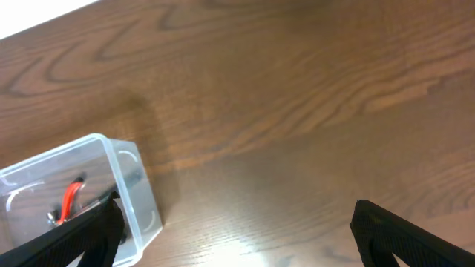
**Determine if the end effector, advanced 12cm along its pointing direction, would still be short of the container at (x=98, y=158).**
Yes

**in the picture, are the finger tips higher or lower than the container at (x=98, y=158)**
Lower

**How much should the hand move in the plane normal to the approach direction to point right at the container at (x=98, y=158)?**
24.8cm to the left, 15.0cm down

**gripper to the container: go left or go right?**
Left

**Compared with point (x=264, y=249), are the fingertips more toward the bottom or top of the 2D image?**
Top

